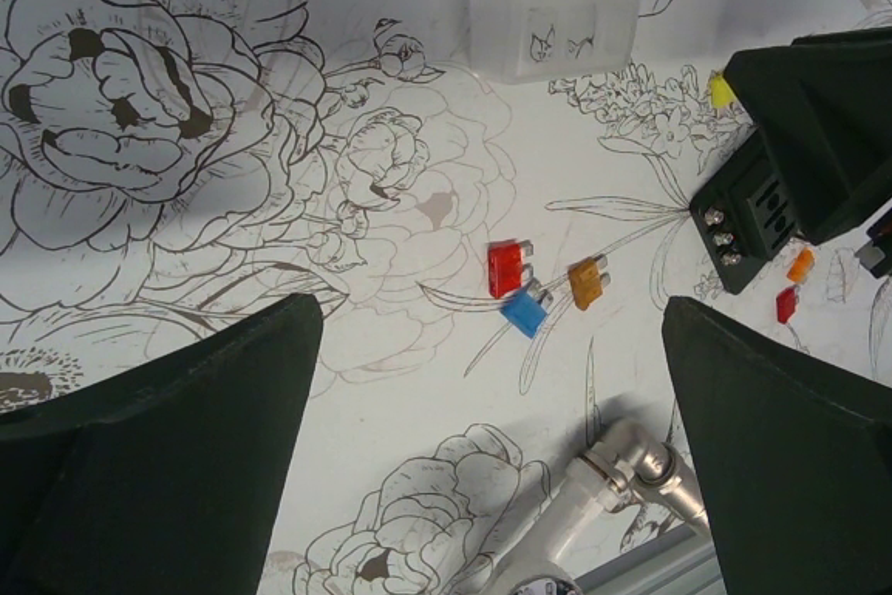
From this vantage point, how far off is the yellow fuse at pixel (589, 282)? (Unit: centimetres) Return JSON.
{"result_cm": 25.0}
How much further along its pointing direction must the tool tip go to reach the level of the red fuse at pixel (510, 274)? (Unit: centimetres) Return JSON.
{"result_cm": 5.1}
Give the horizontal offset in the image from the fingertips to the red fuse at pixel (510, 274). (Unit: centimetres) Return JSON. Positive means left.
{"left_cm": -1.2}
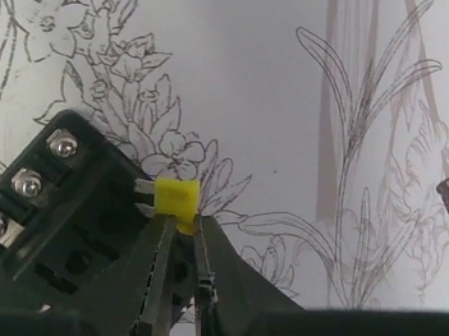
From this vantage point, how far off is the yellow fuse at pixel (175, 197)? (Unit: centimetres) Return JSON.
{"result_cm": 13.8}
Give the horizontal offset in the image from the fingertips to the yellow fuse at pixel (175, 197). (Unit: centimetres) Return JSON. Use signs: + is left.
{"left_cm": -0.2}
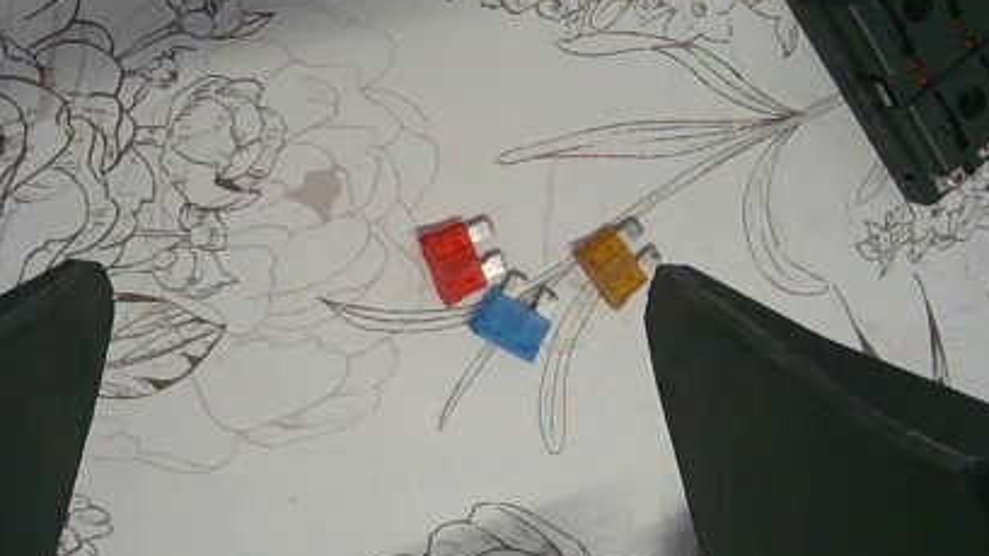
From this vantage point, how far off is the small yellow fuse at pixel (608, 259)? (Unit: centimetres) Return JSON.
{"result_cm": 24.6}
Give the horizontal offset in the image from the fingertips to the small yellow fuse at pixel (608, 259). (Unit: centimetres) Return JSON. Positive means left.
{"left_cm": -6.4}
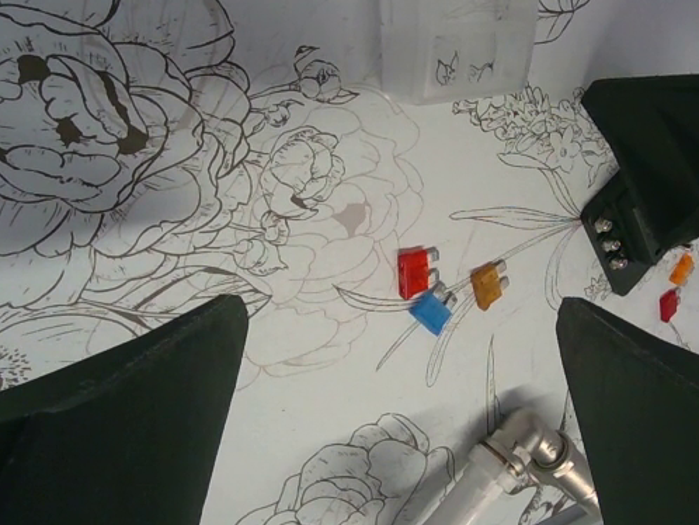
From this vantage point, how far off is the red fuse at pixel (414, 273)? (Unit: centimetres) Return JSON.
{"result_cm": 22.4}
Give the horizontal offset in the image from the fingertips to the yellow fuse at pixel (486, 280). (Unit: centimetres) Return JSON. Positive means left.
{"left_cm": -4.3}
